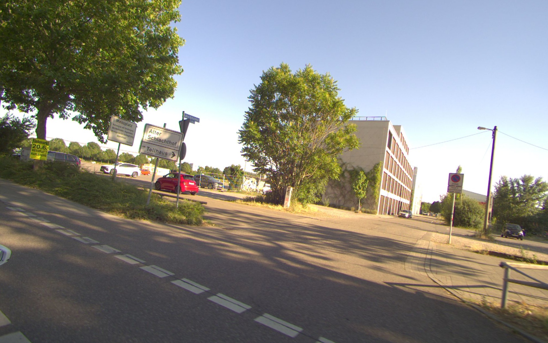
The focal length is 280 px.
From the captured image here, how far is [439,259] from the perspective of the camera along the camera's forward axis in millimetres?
8986

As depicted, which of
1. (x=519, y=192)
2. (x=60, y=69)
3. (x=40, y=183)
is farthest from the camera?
(x=519, y=192)

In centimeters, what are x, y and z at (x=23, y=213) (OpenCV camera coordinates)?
(-613, 81, 687)

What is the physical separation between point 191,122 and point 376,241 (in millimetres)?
8311

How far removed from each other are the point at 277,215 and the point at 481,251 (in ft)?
31.1

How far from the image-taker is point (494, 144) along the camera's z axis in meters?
21.8

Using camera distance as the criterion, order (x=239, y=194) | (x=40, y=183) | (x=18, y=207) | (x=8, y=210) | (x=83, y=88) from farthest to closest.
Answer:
(x=239, y=194)
(x=83, y=88)
(x=40, y=183)
(x=18, y=207)
(x=8, y=210)

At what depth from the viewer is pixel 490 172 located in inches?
857

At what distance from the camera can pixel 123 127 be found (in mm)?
11867

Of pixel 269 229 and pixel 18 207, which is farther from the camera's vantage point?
pixel 269 229

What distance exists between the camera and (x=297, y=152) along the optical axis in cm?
1964

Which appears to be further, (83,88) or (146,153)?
(83,88)

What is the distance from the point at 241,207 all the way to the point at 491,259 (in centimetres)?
1277

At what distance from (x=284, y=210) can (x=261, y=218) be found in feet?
17.8

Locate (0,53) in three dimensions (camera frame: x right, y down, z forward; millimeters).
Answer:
(-10554, -4624, 10817)

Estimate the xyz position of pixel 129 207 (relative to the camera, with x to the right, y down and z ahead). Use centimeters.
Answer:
(-469, 86, 904)

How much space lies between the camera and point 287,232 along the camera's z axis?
10.8 metres

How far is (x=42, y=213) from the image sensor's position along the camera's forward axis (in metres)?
7.37

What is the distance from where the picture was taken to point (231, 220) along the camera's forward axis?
1211 cm

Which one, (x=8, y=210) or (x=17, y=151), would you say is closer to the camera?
(x=8, y=210)

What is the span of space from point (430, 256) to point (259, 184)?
30.8 m

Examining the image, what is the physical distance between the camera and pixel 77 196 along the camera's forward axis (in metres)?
9.91

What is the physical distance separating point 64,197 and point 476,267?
45.5ft
